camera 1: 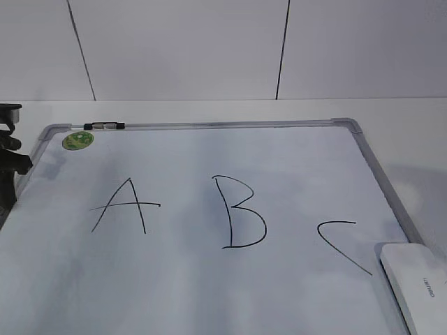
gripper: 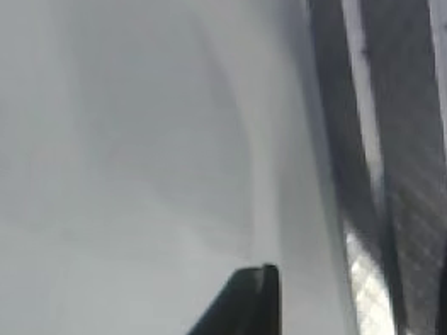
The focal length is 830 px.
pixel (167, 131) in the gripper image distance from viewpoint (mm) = 145
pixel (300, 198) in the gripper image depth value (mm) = 145
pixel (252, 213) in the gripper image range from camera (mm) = 149
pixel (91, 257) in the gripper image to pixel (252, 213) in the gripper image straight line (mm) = 31
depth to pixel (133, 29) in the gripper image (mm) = 138
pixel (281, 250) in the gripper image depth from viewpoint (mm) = 151
